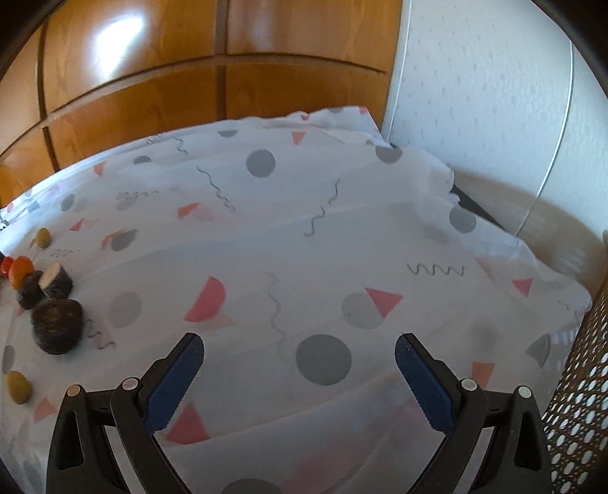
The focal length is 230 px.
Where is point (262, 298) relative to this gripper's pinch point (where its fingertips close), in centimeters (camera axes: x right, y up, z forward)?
(-2.4, 1.5, 1.8)

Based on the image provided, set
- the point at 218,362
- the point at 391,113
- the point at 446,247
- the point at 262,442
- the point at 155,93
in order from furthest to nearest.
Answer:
the point at 391,113 → the point at 155,93 → the point at 446,247 → the point at 218,362 → the point at 262,442

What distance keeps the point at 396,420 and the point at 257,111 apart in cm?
49.6

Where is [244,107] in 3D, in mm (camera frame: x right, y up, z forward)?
(-103, 302, 369)

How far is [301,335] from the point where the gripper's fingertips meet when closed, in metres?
0.005

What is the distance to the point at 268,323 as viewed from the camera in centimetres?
13.5

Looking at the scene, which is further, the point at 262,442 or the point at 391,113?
the point at 391,113

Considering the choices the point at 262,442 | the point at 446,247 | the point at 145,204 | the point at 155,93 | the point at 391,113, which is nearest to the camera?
the point at 262,442

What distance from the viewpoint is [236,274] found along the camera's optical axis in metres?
0.16

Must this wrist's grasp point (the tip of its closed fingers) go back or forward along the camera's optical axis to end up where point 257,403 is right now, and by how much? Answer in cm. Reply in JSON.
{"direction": "back", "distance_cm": 2.8}

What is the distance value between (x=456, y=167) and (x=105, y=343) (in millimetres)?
547

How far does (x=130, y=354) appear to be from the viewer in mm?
108

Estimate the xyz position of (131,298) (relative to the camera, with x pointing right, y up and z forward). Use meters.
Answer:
(-0.120, -0.024, 0.136)

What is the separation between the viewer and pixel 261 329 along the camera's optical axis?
132 mm

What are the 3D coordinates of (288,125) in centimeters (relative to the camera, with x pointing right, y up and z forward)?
(-1.8, 24.2, 35.6)

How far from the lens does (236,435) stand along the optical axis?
88 millimetres

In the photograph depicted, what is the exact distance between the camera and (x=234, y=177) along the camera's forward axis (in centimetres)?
23.4

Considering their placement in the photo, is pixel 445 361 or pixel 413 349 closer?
pixel 413 349

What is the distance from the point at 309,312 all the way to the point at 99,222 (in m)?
0.26

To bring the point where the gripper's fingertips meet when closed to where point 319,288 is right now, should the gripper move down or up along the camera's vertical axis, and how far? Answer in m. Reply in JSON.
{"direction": "up", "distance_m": 0.020}

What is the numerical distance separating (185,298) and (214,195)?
0.436 ft

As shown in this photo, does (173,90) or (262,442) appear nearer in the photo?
(262,442)

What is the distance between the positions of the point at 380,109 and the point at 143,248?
0.58 metres

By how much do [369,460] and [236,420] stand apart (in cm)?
6.9

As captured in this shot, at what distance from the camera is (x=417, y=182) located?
211 millimetres

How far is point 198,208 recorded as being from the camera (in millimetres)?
212

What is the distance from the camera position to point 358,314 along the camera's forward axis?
143mm
